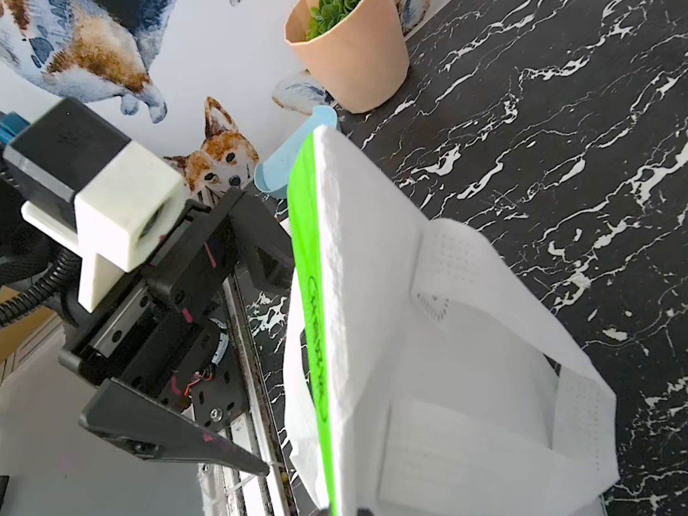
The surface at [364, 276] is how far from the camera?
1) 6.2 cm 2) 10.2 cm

2

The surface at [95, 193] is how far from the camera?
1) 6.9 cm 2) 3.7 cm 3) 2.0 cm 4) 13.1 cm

4

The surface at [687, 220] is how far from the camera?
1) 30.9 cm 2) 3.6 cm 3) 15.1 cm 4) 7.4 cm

1

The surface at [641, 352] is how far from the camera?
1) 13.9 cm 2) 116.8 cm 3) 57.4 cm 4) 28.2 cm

4

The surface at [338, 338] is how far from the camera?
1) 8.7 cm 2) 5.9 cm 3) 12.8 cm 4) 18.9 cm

1

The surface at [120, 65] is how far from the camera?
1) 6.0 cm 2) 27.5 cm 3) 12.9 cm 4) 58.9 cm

4

